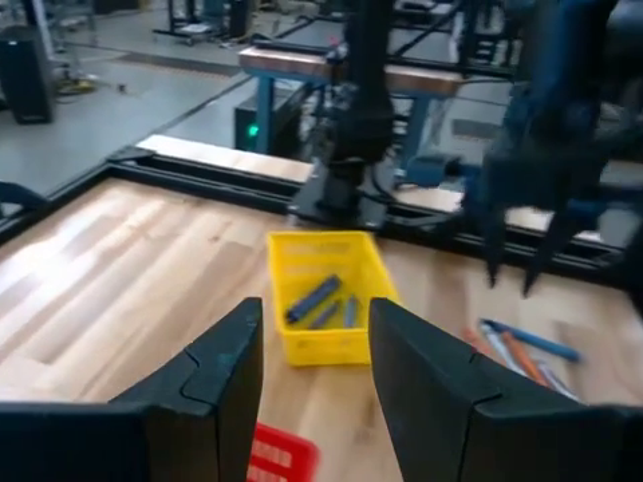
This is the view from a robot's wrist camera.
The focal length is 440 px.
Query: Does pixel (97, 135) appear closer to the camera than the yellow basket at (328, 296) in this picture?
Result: No
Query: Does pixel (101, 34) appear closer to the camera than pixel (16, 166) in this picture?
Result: No
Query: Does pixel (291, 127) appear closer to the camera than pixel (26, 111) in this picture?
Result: Yes
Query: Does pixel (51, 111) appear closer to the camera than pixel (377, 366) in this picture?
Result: No
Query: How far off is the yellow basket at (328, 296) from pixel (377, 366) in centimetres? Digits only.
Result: 38
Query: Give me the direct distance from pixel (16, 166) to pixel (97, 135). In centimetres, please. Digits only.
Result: 65
